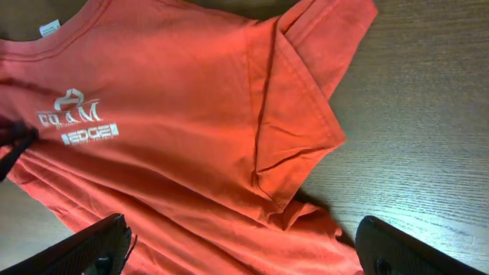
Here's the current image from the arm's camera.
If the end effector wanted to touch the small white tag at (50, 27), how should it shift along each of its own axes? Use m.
left by 0.234, up by 0.068, forward by 0.250
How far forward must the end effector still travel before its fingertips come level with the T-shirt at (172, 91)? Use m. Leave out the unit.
0.200
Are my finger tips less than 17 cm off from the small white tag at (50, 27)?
No.
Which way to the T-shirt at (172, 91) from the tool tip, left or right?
left
